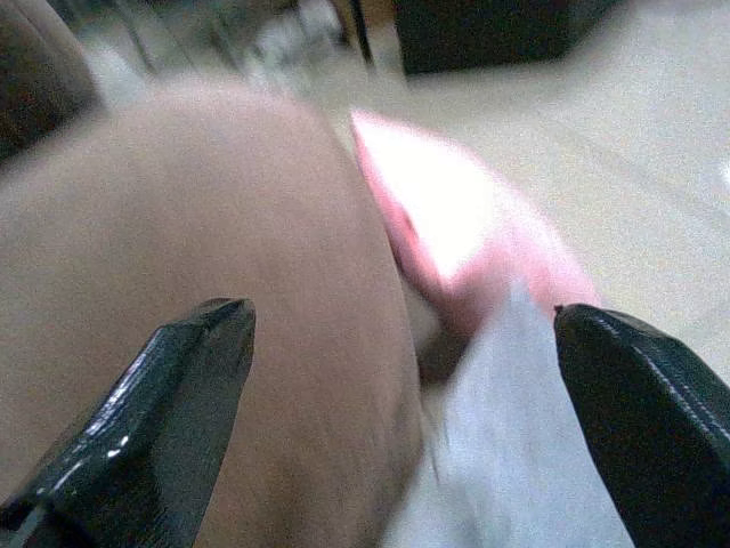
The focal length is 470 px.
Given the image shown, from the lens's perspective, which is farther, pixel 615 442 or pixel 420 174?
pixel 420 174

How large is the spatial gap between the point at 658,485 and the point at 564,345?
3.7 centimetres

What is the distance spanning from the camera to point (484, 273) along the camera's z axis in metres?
0.389

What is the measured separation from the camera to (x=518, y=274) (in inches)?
16.70

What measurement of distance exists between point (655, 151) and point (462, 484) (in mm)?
888

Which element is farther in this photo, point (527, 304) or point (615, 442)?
point (527, 304)

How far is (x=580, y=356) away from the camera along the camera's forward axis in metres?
0.094

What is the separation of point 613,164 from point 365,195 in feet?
2.209

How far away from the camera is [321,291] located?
0.308 m

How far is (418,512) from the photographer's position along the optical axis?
241mm

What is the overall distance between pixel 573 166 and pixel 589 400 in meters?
0.922

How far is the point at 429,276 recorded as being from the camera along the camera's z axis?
38.3 cm

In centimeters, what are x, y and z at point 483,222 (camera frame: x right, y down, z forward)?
(10.5, -4.9, 42.8)

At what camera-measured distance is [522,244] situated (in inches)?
17.49

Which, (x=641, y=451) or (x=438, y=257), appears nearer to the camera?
(x=641, y=451)

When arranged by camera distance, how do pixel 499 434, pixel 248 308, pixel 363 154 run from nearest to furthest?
pixel 248 308 < pixel 499 434 < pixel 363 154

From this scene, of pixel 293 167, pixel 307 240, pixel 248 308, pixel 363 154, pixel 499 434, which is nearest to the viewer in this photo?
pixel 248 308

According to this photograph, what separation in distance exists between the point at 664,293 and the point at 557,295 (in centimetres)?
32.6

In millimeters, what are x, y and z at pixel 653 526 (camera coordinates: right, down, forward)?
(43, 38, 71)

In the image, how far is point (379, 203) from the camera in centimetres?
45.9

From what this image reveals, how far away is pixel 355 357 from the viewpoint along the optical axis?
0.937 ft

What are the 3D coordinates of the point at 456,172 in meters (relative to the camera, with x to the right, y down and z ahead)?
(0.093, -0.107, 0.489)
